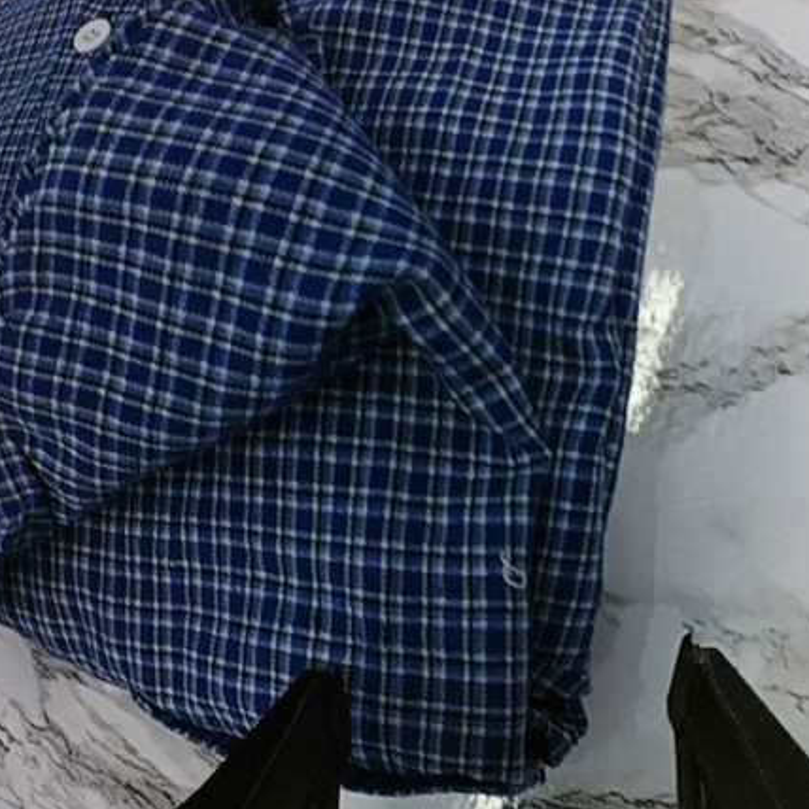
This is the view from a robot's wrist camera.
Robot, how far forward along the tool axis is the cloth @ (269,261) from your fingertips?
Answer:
1.4 in
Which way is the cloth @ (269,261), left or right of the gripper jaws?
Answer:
left
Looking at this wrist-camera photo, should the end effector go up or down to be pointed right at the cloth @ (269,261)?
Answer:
up
